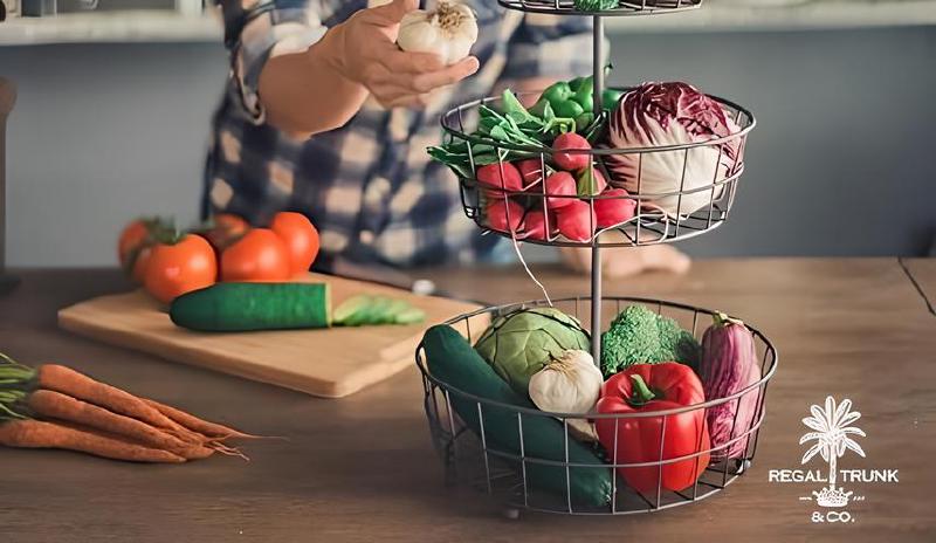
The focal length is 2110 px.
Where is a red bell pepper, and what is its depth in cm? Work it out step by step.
Position in the image: (652, 428)
Opposite edges: (641, 364), (669, 489)
Size in the image = √((669 - 641)² + (489 - 364)²) = 128 px
Real size ≈ 9.6 cm
Distance = focal length · real size / size in the image = 2110 · 9.6 / 128 = 158.2 cm
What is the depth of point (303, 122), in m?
2.35
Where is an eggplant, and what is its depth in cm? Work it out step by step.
Position in the image: (727, 382)
Opposite edges: (727, 315), (731, 458)
Size in the image = √((731 - 727)² + (458 - 315)²) = 143 px
Real size ≈ 11.1 cm
Distance = focal length · real size / size in the image = 2110 · 11.1 / 143 = 163.8 cm
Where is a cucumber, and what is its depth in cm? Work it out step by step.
Position in the image: (504, 424)
Opposite edges: (422, 337), (607, 503)
Size in the image = √((607 - 422)² + (503 - 337)²) = 249 px
Real size ≈ 18.9 cm
Distance = focal length · real size / size in the image = 2110 · 18.9 / 249 = 160.2 cm
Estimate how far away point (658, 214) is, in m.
1.56
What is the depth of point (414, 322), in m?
2.06
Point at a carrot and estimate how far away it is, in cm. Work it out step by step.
Position in the image: (111, 424)
Opposite edges: (29, 396), (210, 454)
Size in the image = √((210 - 29)² + (454 - 396)²) = 190 px
Real size ≈ 15.9 cm
Distance = focal length · real size / size in the image = 2110 · 15.9 / 190 = 176.6 cm
